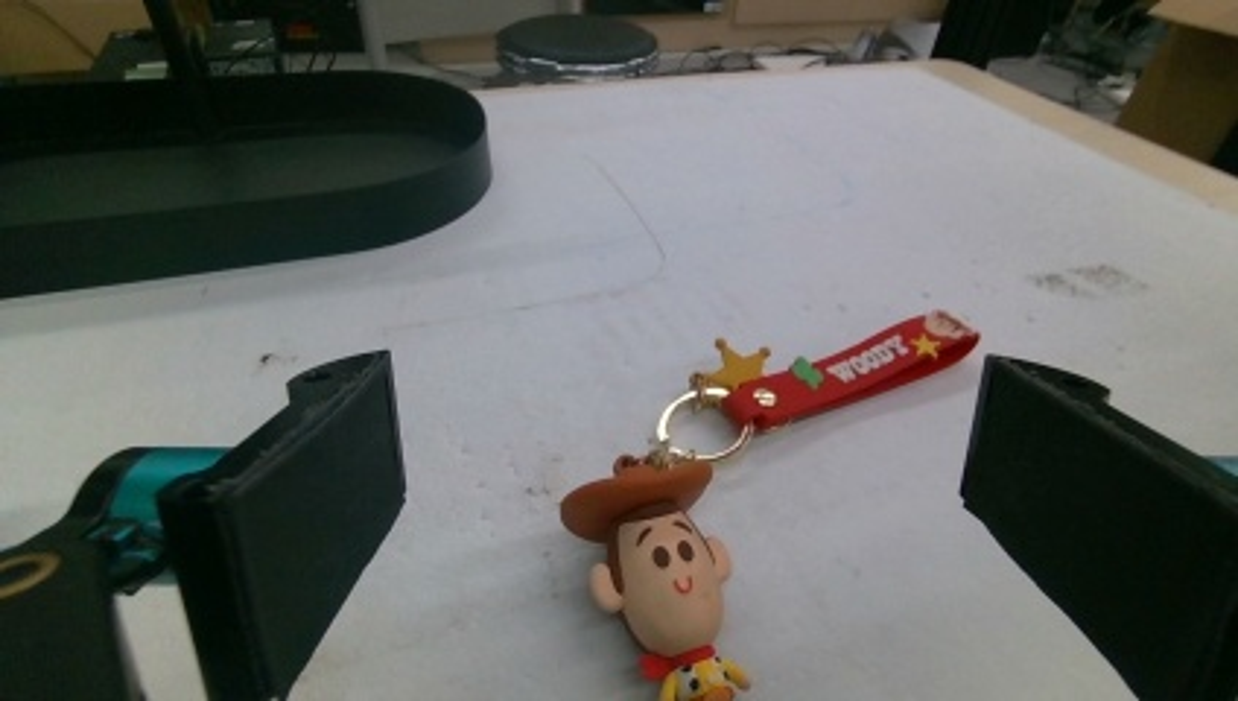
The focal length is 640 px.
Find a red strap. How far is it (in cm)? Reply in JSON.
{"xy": [921, 343], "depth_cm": 22.4}
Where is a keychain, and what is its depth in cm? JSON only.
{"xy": [658, 576], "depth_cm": 14.0}
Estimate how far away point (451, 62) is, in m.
2.41
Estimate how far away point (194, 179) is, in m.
0.33
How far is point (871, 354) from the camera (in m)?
0.22
